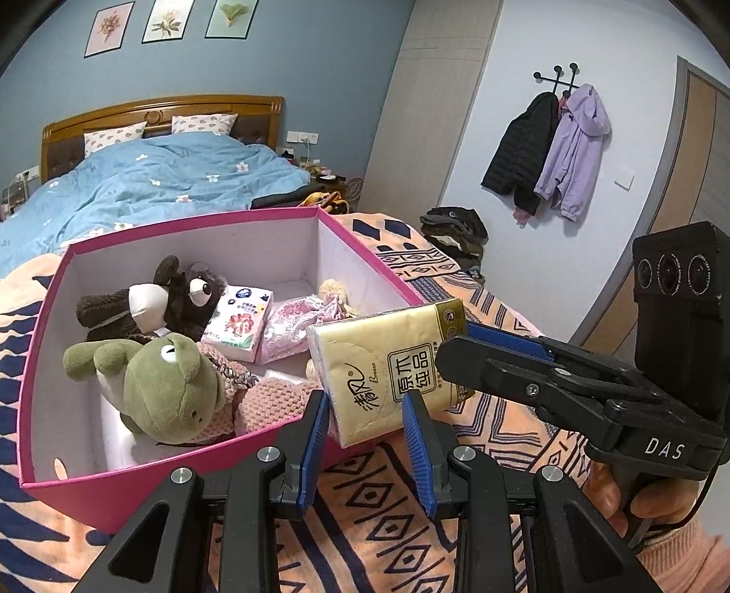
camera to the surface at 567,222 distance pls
In camera coordinates, the surface at 567,222 has a depth of 1.19 m.
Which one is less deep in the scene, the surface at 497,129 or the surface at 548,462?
Between the surface at 497,129 and the surface at 548,462, the one more in the foreground is the surface at 548,462.
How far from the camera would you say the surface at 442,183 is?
By my estimate, the surface at 442,183 is 1.81 m from the camera.
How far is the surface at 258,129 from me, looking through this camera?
From where the picture was taken, the surface at 258,129 is about 1.71 m away.
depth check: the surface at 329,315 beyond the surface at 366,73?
no
